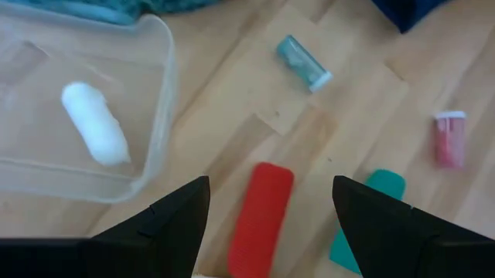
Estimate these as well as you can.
How far away is the white gauze roll near x=97, y=124 from the hand's fingertips?
Distance from the claw tips to the white gauze roll near x=97, y=124 is estimated at 18 cm.
